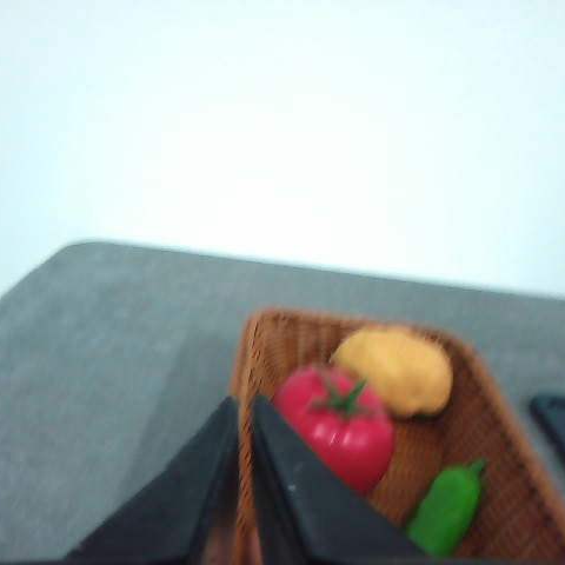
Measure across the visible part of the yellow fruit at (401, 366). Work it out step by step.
Physical size: about 9.0 cm
Endpoints: (357, 330), (446, 404)
Apparent size = sqrt((446 - 357)^2 + (404 - 330)^2) = 116 px
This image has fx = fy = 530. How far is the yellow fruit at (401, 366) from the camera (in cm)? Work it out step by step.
Depth = focal length * physical size / apparent size = 530 * 9.0 / 116 = 41.1 cm
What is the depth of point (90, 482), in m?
0.358
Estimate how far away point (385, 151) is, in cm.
70.2
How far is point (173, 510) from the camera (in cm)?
7.7
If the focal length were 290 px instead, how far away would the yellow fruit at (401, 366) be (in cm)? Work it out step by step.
Depth = focal length * physical size / apparent size = 290 * 9.0 / 116 = 22.5 cm
